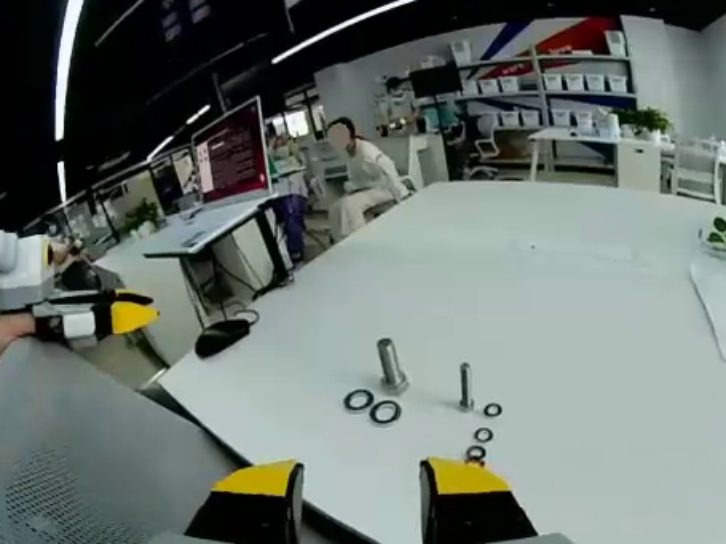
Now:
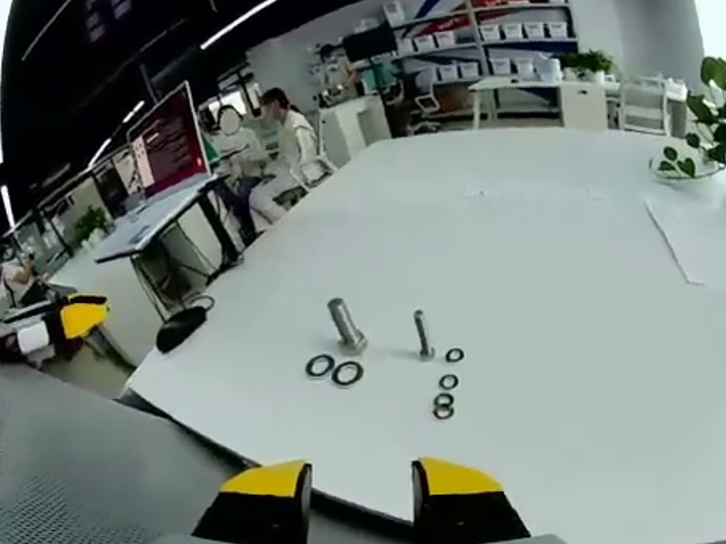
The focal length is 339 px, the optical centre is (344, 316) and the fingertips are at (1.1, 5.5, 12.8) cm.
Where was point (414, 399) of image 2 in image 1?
[447, 448]
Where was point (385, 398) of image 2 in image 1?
[419, 442]
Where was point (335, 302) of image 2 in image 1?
[384, 342]
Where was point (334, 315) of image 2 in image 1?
[381, 354]
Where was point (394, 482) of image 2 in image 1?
[416, 525]
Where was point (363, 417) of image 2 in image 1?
[395, 458]
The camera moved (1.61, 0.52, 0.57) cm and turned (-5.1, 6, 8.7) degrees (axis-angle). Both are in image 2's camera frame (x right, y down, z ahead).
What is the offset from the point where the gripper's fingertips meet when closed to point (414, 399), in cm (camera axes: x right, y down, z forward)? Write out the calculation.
Same point in image 1: (447, 448)
Lens distortion: too large to triangulate
Depth ≈ 31.1 cm
Right of the camera ≈ 6.6 cm
Down from the camera ≈ 7.9 cm
Offset = (right, down, depth) − fingertips = (6.6, 7.9, 31.1) − (1.1, 5.5, 12.8) = (5.5, 2.4, 18.3) cm
Between the fingers? no
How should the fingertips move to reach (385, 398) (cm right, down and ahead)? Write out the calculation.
Same point in image 1: (419, 442)
Lens distortion: too large to triangulate
Depth ≈ 32.4 cm
Right of the camera ≈ 4.0 cm
Down from the camera ≈ 8.0 cm
Offset = (right, down, depth) − fingertips = (4.0, 8.0, 32.4) − (1.1, 5.5, 12.8) = (2.9, 2.5, 19.6) cm
Between the fingers? no
